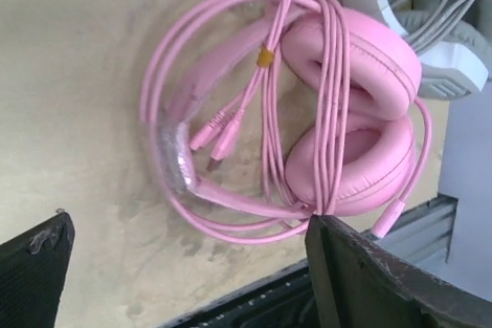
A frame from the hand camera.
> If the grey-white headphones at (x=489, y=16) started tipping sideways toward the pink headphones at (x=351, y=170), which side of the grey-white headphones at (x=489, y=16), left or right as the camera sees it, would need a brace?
Left.
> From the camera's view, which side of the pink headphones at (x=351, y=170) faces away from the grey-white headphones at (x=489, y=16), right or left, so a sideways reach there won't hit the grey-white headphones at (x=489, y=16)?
Left.
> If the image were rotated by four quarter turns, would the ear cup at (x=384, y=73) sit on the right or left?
Right.
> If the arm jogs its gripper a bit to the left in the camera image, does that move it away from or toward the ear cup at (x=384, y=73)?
Away from.
